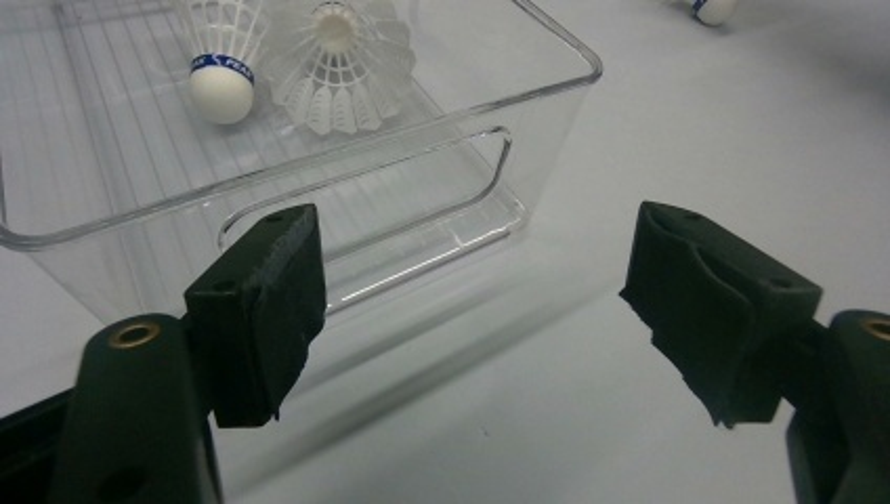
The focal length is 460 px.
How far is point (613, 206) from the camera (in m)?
0.215
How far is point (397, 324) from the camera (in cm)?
16.6
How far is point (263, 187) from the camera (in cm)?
10.1
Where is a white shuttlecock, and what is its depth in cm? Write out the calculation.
Position in the image: (338, 68)
Edge pixels: (265, 67), (412, 67)
Size in pixels = 412 - 265 = 147 px
Real size ~ 6.8 cm
Depth = focal length * real size / size in pixels = 460 * 6.8 / 147 = 21.3 cm
